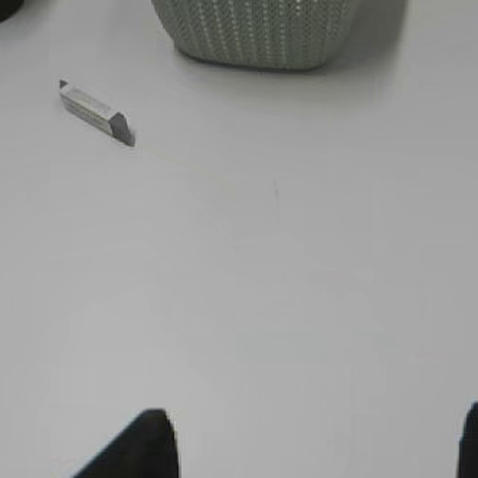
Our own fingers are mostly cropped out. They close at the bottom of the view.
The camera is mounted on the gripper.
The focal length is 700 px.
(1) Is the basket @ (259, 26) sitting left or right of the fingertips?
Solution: left
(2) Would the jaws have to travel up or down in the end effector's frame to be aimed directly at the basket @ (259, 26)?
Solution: up
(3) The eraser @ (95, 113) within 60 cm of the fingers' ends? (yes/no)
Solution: Yes.
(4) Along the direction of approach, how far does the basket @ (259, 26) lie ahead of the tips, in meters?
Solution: 0.378
